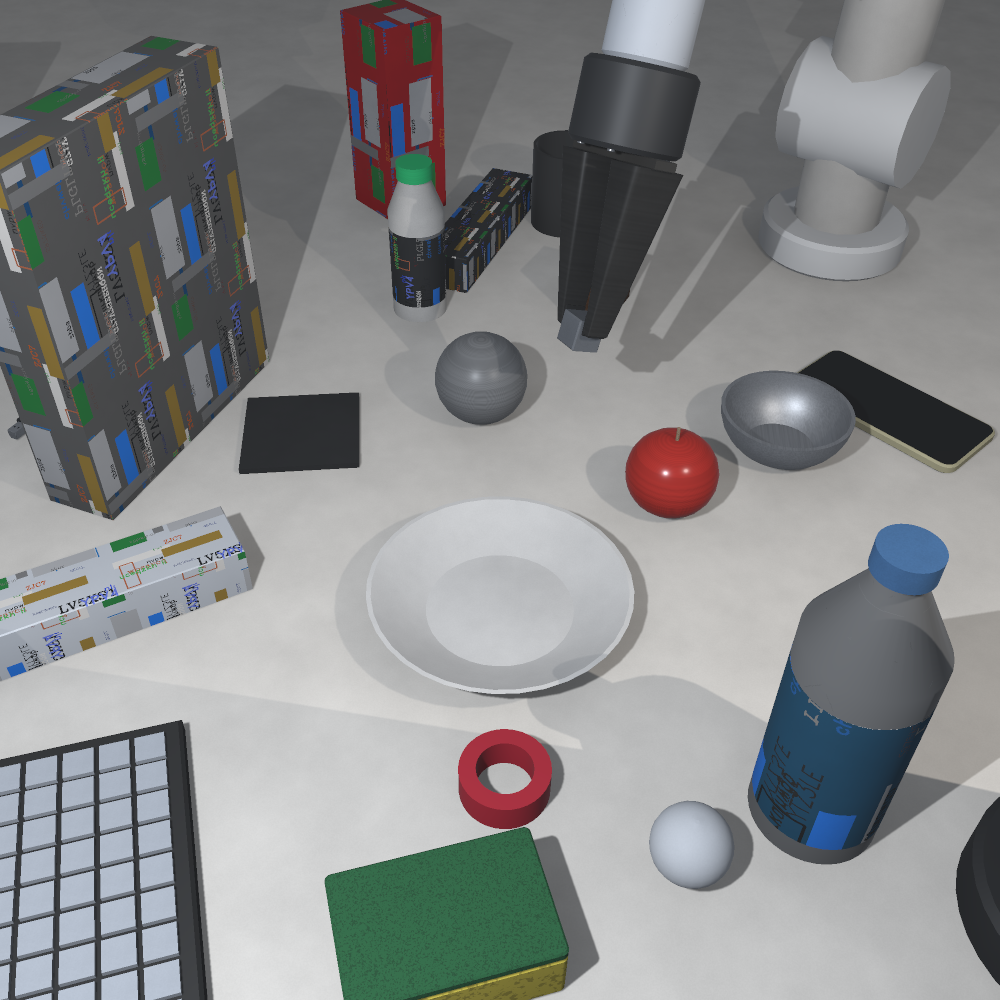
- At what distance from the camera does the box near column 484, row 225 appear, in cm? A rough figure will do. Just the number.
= 99
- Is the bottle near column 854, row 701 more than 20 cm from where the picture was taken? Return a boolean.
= true
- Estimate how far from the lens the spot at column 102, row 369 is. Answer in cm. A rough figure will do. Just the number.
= 69
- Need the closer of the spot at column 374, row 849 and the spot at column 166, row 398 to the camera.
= spot at column 374, row 849
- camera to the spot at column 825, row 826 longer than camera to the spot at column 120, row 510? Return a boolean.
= false
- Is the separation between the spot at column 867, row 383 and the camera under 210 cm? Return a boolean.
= true
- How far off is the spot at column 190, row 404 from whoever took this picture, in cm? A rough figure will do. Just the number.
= 79
